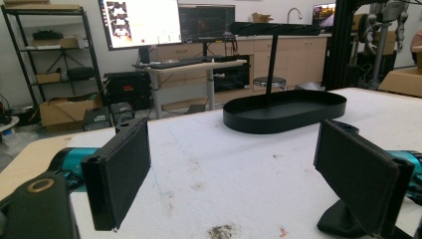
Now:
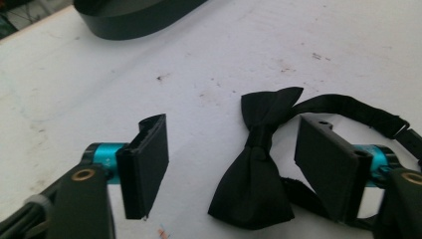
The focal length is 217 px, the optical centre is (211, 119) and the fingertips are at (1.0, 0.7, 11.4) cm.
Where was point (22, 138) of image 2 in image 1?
[184, 163]
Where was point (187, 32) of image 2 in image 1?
[292, 138]
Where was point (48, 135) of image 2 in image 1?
[200, 165]
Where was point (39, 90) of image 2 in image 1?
[193, 144]
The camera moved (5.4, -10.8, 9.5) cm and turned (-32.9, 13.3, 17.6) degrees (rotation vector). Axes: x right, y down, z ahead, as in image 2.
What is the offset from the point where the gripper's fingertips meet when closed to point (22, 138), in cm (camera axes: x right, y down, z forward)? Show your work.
In image 1: (184, 163)
Lens distortion: small
Without the rotation = (184, 163) rotated by (32.9, -13.3, -17.6) degrees = (123, 50)
Parallax in x = 123 - 22 = 101 px
Pixels from centre = 123 - 211 = -88 px
Depth = (focal length * move right - pixels from centre * move ahead) / parallax = (217 * 5.4 - (-88) * 9.5) / 101 = (1171.8 - (-836)) / 101 = 2007.8 / 101 = 19.9 cm
Right of the camera ~ -17.5 cm
Down from the camera ~ 1.8 cm
Offset = (right, down, depth) - fingertips = (-17.5, 1.8, 19.9) - (1.0, 0.7, 11.4) = (-18.5, 1.1, 8.5) cm
Is that point where the fingertips would close? no
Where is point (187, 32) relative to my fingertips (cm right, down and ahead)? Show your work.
In image 1: (292, 138)
Lens distortion: small
Without the rotation = (292, 138) rotated by (32.9, -13.3, -17.6) degrees = (227, -13)
Parallax in y = -13 - 32 = -45 px
Pixels from centre = -13 - 119 = -132 px
Depth = (focal length * move down - pixels from centre * move ahead) / parallax = (217 * (-10.8) - (-132) * 9.5) / (-45) = (-2343.6 - (-1254)) / (-45) = -1089.6 / (-45) = 24.2 cm
Right of the camera = (x - centre x) * depth / focal length = (187 - 211) * 24.2 / 217 = -2.7 cm
Down from the camera = (y - centre y) * depth / focal length = (32 - 119) * 24.2 / 217 = -9.7 cm
Offset = (right, down, depth) - fingertips = (-2.7, -9.7, 24.2) - (1.0, 0.7, 11.4) = (-3.7, -10.4, 12.8) cm
Is that point where the fingertips would close? no
